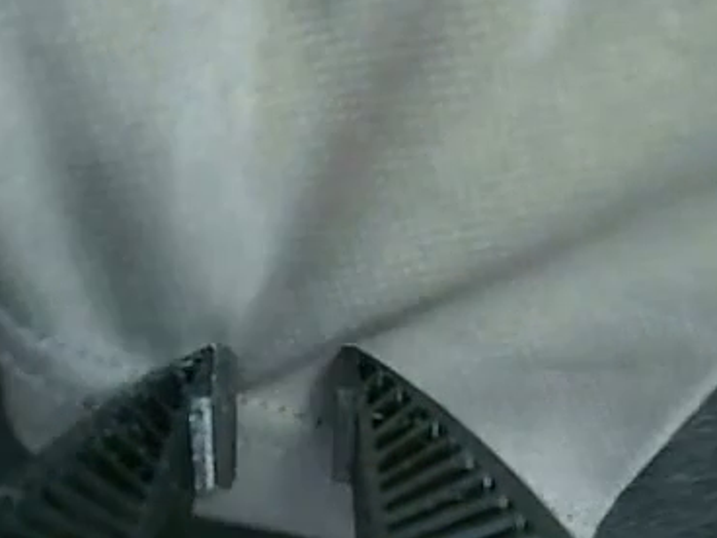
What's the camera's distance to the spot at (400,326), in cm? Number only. 15.8
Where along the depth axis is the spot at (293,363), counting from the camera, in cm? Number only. 15.7
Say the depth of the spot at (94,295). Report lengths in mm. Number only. 143
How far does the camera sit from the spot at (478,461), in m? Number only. 0.124
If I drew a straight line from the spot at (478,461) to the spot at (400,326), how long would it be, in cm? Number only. 3.9
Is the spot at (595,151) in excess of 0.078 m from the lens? yes
